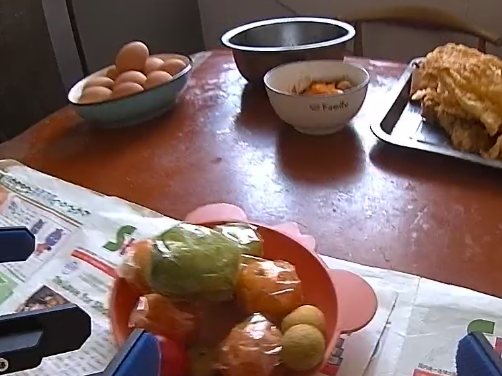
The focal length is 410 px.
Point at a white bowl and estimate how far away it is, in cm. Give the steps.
Position in the image: (313, 115)
Endpoints: (269, 97), (365, 97)
Size in the image = 365 - 269 = 96 px
Actual size ≈ 9.9 cm
Depth = focal length × actual size / size in the image = 410 × 9.9 / 96 = 42.3 cm
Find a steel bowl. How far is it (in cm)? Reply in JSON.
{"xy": [269, 34], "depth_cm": 59.2}
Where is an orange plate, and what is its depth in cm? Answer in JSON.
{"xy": [346, 300], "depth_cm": 23.5}
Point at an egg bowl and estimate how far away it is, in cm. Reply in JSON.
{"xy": [133, 109], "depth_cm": 46.5}
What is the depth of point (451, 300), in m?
0.25
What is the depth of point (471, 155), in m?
0.36
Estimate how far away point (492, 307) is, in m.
0.24
